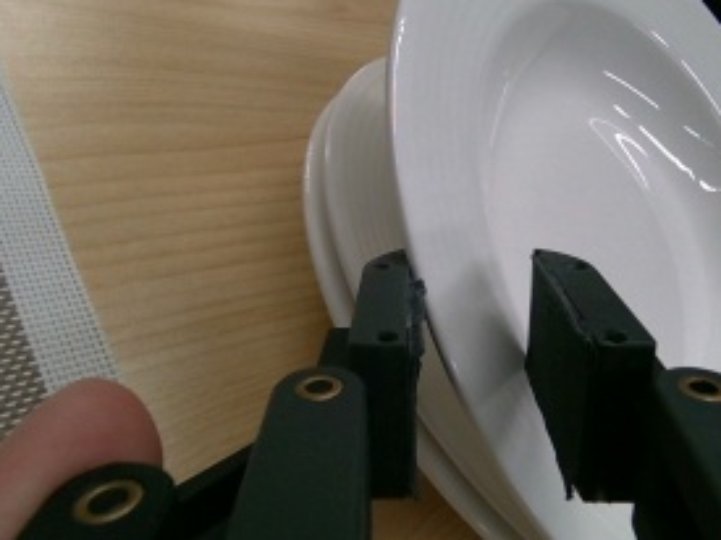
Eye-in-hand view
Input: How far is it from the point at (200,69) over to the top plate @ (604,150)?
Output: Approx. 14.9 cm
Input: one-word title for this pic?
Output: Dishes
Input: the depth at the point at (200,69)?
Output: Approx. 21.4 cm
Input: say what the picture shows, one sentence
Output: A black gripper has its jaws on either side of the rim of a white dish at the top of a stack on a wooden surface.
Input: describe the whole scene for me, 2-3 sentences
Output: Glossy white dishes are stacked on a light wood-grain surface, with the top one tilted and its rim between two black gripper jaws. A fingertip shows at the lower left, near a woven mat with a pale border. Bright reflections show on the inside of the top dish.
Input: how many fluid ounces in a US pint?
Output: There are 16 US fluid ounces in a US pint.
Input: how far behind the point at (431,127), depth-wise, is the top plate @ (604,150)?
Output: Approx. 8.9 cm
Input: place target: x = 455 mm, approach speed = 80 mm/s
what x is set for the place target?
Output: The place target x is 455 mm.
